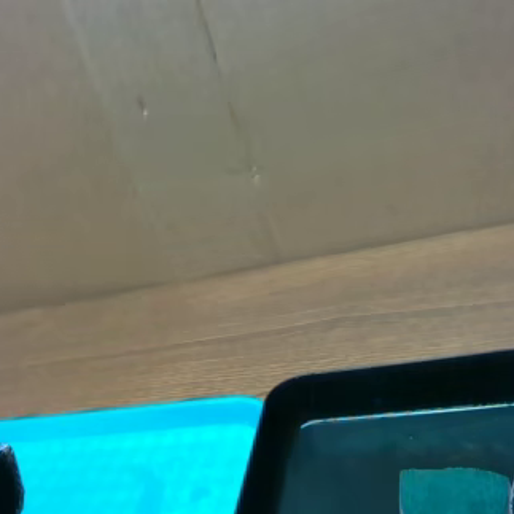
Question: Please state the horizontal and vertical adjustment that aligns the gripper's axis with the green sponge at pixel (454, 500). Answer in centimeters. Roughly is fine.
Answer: right: 9 and down: 13

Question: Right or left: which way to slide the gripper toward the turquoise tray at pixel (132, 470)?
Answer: left

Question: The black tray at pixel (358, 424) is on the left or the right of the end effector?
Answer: right

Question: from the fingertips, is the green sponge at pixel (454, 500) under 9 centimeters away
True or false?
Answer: False

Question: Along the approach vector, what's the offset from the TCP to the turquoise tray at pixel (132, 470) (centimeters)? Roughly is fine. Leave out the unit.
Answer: 22

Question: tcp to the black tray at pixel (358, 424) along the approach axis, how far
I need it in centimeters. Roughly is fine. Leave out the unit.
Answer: 21

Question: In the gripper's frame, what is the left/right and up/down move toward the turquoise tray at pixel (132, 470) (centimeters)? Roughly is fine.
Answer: left: 10 and down: 22

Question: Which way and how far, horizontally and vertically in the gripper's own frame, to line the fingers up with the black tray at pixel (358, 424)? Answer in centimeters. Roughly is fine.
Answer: right: 6 and down: 17

